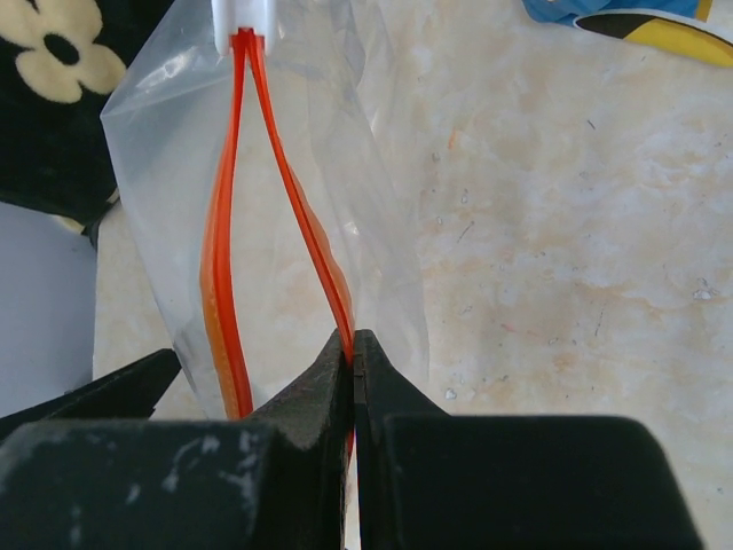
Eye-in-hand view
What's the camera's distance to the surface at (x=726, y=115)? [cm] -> 24.2
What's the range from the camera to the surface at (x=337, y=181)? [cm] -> 37.2
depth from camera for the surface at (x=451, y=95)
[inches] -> 12.8
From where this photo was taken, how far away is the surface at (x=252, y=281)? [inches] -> 17.4
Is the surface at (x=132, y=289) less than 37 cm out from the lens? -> Nope.
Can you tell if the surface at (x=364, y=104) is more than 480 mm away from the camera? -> Nope.
